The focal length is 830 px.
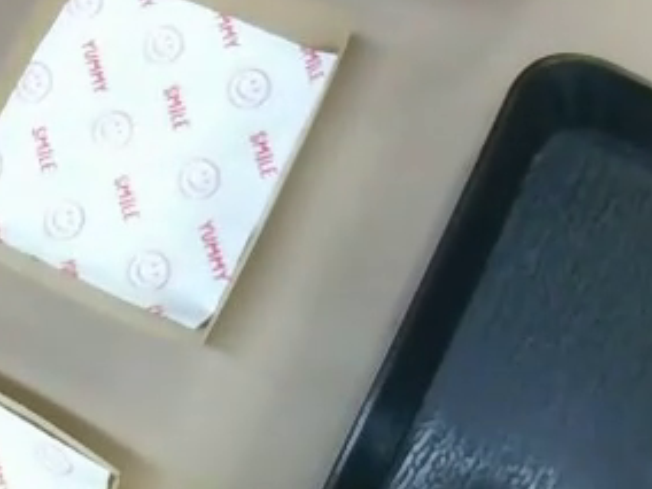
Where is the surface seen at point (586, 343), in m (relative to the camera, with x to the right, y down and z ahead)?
(0.101, 0.036, 0.312)

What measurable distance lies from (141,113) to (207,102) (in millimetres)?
30

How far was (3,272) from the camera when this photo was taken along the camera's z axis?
349 mm

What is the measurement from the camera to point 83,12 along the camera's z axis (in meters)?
0.364

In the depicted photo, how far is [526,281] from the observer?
31.9 centimetres

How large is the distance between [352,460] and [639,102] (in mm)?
178

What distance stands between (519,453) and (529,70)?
0.146 m

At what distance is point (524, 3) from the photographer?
34.8cm

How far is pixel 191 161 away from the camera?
0.348 m

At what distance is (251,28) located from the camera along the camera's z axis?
1.163 feet

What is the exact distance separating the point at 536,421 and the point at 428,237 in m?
0.084

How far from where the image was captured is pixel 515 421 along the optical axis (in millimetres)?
309

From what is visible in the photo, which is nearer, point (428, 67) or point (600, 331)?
point (600, 331)

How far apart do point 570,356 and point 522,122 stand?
0.092m

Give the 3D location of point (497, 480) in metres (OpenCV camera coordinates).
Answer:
(0.066, 0.088, 0.305)

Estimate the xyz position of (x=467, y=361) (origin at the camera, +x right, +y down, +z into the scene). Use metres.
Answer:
(0.055, 0.044, 0.316)

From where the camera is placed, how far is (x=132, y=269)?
0.341 meters

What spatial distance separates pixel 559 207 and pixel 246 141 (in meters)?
0.130

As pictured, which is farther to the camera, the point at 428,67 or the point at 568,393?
the point at 428,67

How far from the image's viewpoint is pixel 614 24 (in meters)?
0.342

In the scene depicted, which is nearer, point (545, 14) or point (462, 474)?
point (462, 474)
